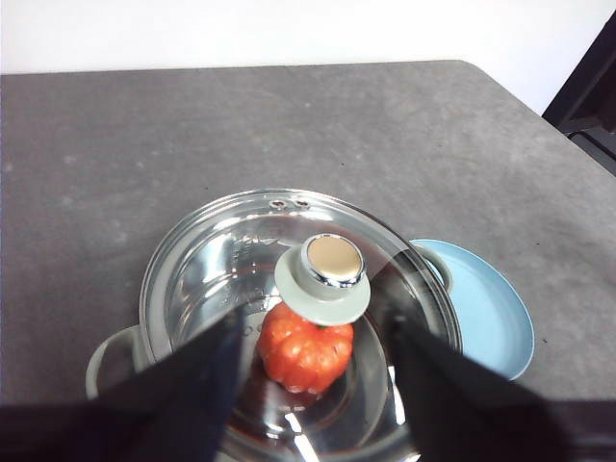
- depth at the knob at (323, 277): 28.2 centimetres
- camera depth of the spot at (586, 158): 93.8 centimetres
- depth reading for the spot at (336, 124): 76.8 centimetres
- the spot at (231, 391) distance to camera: 11.3 centimetres
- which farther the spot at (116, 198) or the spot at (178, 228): The spot at (116, 198)
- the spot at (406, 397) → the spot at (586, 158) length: 101.8 centimetres
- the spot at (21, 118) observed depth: 57.5 centimetres
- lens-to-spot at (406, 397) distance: 10.9 centimetres
